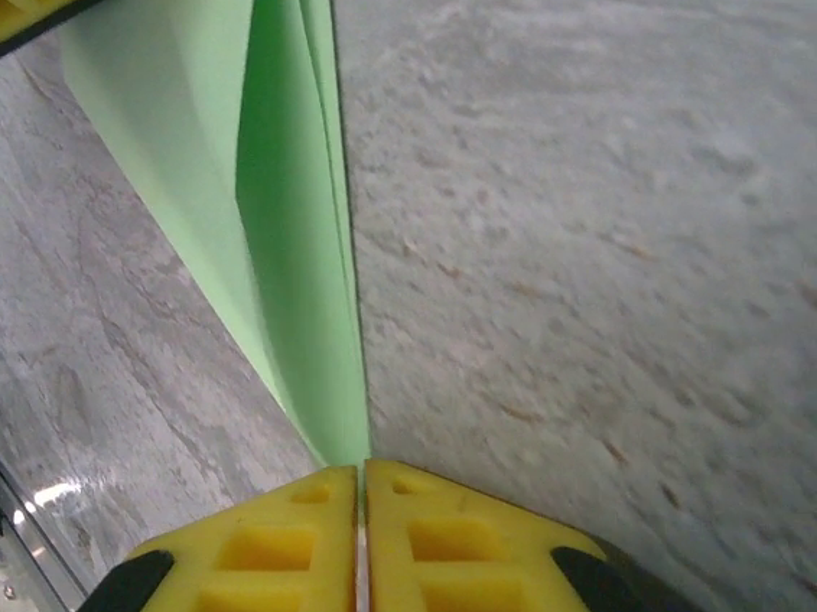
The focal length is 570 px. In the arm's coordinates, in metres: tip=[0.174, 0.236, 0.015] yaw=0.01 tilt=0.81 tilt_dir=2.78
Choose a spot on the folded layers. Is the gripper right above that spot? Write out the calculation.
Folded layers: pixel (305, 247)
Going straight down, the gripper lands at: (375, 482)
Offset right in the image ≈ -0.013 m
Offset up in the image ≈ 0.039 m
Image right, in the arm's axes = (cos(yaw), sin(yaw)) = (cos(0.01), sin(0.01)) = (1.000, 0.010)
Image up, in the arm's axes = (-sin(yaw), cos(yaw)) = (-0.010, 1.000)
Move = offset right · image right + offset up · image up = -0.013 · (1.000, 0.010) + 0.039 · (-0.010, 1.000) = (-0.013, 0.039) m
Target = tip + move = (0.174, 0.236) + (-0.013, 0.039) = (0.161, 0.275) m
Length of the move = √((-0.013)² + 0.039²) = 0.041 m
Lined up (within 0.02 m)? 0.041 ≥ 0.02, so no
